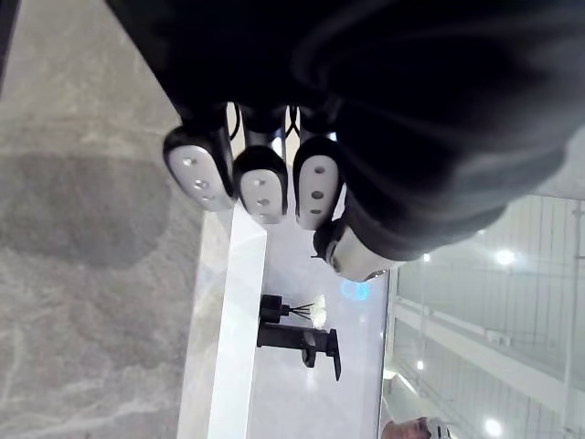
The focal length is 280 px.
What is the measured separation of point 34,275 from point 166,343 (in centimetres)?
9.3

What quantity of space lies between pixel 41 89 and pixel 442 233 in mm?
251

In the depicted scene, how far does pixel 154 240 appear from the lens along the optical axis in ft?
0.590

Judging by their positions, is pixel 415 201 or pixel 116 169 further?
pixel 116 169

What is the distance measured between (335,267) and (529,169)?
72mm

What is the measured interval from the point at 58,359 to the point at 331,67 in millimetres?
223

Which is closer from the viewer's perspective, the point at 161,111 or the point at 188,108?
the point at 188,108

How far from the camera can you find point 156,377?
17.5 cm

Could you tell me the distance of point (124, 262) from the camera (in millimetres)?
178

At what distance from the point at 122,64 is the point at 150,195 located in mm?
89

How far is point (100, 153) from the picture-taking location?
18.2 cm

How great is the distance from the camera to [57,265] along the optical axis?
0.177 metres

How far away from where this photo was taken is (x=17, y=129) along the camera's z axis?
18.0 centimetres

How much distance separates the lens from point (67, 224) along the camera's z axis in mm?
178

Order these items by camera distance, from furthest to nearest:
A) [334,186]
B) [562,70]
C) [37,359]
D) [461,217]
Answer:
[37,359] > [334,186] > [461,217] > [562,70]

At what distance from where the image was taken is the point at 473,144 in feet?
0.180

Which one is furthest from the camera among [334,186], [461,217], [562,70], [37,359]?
[37,359]

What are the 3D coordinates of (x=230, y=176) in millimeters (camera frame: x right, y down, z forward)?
(-27, -21, 107)

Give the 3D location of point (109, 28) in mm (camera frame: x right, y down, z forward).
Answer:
(-127, -135, 187)

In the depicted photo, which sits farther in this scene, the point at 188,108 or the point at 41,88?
the point at 41,88

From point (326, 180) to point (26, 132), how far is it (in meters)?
0.209

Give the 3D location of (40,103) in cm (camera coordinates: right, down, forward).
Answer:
(-16.9, -8.3, 18.2)

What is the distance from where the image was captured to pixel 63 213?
17.9cm
